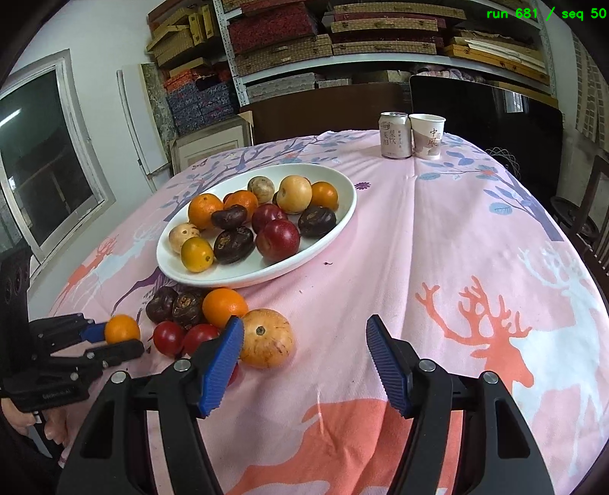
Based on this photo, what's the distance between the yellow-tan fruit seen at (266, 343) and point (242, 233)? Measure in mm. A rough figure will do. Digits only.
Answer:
134
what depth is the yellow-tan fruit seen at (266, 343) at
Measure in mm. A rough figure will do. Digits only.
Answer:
144
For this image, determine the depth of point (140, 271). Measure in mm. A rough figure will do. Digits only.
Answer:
285
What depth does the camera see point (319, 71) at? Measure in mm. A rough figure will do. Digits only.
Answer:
997
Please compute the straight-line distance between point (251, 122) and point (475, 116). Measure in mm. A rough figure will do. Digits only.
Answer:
1178
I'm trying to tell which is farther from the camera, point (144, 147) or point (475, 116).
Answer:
point (144, 147)
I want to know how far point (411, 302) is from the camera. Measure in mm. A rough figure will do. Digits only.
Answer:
168
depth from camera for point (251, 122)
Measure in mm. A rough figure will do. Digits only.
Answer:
1133
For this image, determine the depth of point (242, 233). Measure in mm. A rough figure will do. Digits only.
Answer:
241
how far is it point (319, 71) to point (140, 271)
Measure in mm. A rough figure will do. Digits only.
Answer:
1321
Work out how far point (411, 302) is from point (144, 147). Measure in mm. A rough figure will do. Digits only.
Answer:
1695
